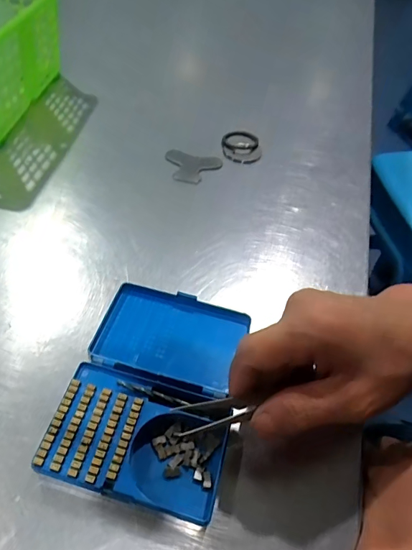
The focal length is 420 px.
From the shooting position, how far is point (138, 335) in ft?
1.007

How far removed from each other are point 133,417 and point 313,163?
0.345 meters

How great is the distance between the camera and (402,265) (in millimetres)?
931

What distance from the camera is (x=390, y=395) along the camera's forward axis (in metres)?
0.215

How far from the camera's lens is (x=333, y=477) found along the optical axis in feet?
1.068

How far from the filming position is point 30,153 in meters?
0.441

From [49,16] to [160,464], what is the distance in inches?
20.14

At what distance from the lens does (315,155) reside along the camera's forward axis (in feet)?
1.579

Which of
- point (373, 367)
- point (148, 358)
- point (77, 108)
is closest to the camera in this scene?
point (373, 367)

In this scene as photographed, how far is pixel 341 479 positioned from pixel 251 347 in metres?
0.176

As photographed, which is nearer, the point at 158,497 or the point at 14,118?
the point at 158,497

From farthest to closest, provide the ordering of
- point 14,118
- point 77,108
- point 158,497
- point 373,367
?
point 77,108 → point 14,118 → point 158,497 → point 373,367

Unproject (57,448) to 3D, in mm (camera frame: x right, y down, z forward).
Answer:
(-84, 98, 234)

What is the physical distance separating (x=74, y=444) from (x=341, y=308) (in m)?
0.166

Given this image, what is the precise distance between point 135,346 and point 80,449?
82mm

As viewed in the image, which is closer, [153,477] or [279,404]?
[279,404]

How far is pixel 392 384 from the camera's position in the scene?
21.5 centimetres

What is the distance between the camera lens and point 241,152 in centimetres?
47.0

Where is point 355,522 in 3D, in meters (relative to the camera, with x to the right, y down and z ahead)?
(0.087, 0.145, 0.250)

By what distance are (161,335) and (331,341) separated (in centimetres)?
13.8

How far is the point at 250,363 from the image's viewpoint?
0.730 ft

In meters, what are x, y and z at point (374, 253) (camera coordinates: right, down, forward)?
(0.517, -0.066, 1.315)

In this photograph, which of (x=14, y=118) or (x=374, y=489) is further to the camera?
(x=14, y=118)
